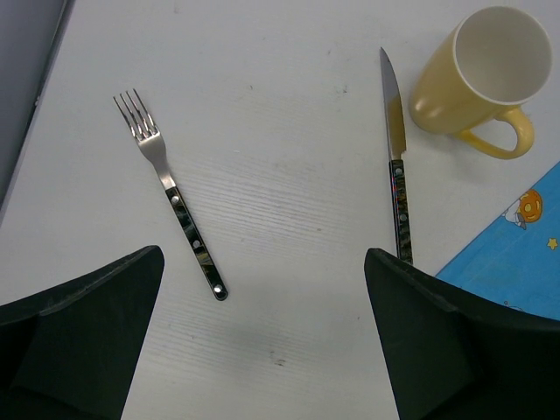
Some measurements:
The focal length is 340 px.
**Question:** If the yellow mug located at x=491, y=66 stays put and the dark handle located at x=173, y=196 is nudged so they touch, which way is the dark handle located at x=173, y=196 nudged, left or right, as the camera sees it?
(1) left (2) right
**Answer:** 2

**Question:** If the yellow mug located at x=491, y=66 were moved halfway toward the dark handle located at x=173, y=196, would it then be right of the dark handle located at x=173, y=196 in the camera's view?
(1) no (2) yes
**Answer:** 2

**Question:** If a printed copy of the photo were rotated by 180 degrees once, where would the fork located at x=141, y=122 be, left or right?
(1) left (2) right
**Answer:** 2

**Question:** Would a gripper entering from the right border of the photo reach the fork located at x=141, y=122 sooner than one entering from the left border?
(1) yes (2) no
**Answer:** 2

